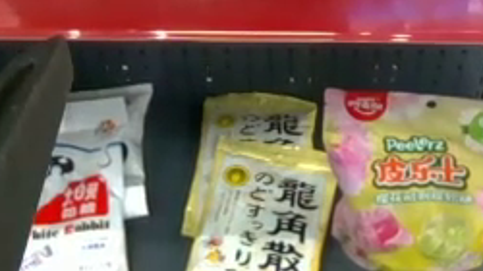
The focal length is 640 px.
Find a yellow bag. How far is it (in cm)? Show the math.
Position in the image: (254, 264)
Edges: (207, 219), (323, 242)
Size in pixels = sqrt((323 - 207)**2 + (242 - 219)**2) = 118 px
Physical size ~ 11.7 cm
Depth = focal length * physical size / size in pixels = 640 * 11.7 / 118 = 63.5 cm
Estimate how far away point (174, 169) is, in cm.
70.4
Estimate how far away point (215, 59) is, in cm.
74.3
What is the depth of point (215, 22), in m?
0.277
